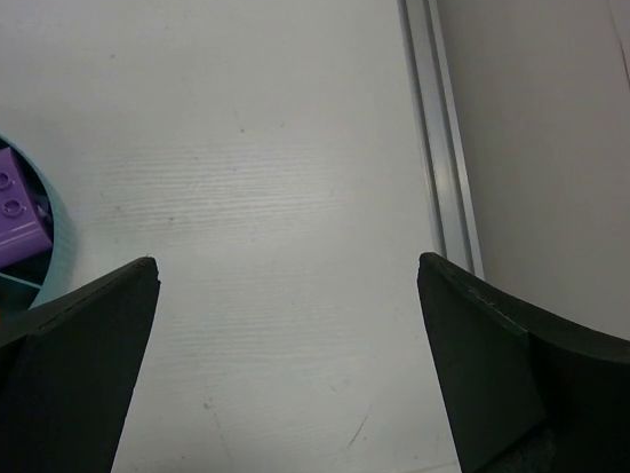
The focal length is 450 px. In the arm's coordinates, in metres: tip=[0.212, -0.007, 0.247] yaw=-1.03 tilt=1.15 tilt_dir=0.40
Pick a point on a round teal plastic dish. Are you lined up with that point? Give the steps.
Round teal plastic dish: at (38, 280)
Going straight down, the gripper lands at: (216, 300)
Gap right in the picture ≈ -0.113 m
Gap up in the picture ≈ 0.007 m
Picture right, in the arm's axes = (cos(yaw), sin(yaw)) = (cos(-1.03), sin(-1.03)) = (0.515, -0.857)
Picture up, in the arm's axes = (-sin(yaw), cos(yaw)) = (0.857, 0.515)
Move = gap right · picture right + gap up · picture up = -0.113 · (0.515, -0.857) + 0.007 · (0.857, 0.515) = (-0.052, 0.100) m
Goal = tip + move = (0.212, -0.007) + (-0.052, 0.100) = (0.160, 0.093) m
Length of the move = √((-0.052)² + 0.100²) = 0.113 m
Lined up (within 0.02 m)? 0.113 ≥ 0.02, so no
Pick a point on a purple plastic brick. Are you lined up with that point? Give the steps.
Purple plastic brick: at (5, 226)
Going straight down, the gripper lands at: (216, 300)
Gap right in the picture ≈ -0.122 m
Gap up in the picture ≈ 0.031 m
Picture right, in the arm's axes = (cos(yaw), sin(yaw)) = (cos(-1.03), sin(-1.03)) = (0.515, -0.857)
Picture up, in the arm's axes = (-sin(yaw), cos(yaw)) = (0.857, 0.515)
Move = gap right · picture right + gap up · picture up = -0.122 · (0.515, -0.857) + 0.031 · (0.857, 0.515) = (-0.036, 0.121) m
Goal = tip + move = (0.212, -0.007) + (-0.036, 0.121) = (0.176, 0.114) m
Length of the move = √((-0.036)² + 0.121²) = 0.126 m
Lined up (within 0.02 m)? 0.126 ≥ 0.02, so no
